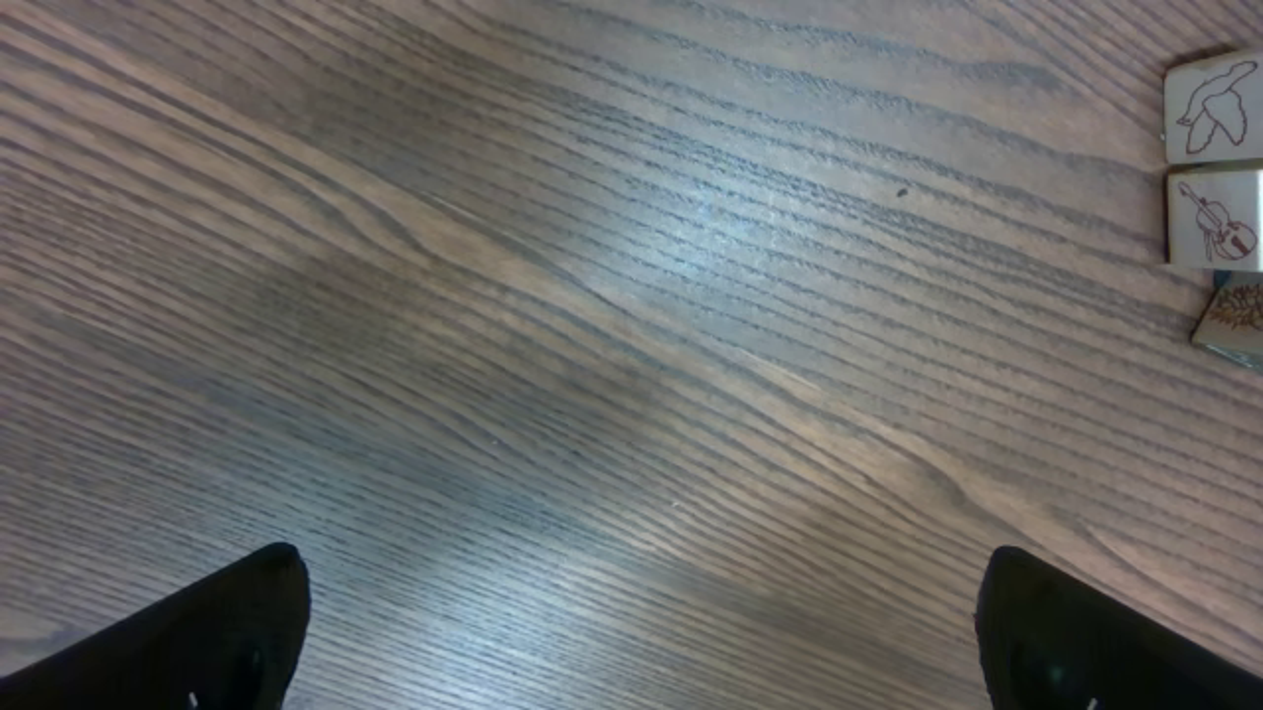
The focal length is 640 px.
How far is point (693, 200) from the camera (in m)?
0.189
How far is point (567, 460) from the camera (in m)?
0.201
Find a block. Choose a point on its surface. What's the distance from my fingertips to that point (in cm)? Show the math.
Where the fingertips would meet: at (627, 583), depth: about 9.5 cm
Block: at (1212, 101), depth: about 18.7 cm
Forward = object depth - fingertip depth = 18.7 - 9.5 = 9.2 cm
Right of the fingertips: about 17.2 cm
Down from the fingertips: about -10.9 cm
Total distance = sqrt(forward^2 + right^2 + down^2) = sqrt(9.2^2 + 17.2^2 + (-10.9)^2) = 22.3 cm
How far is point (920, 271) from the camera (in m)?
0.203
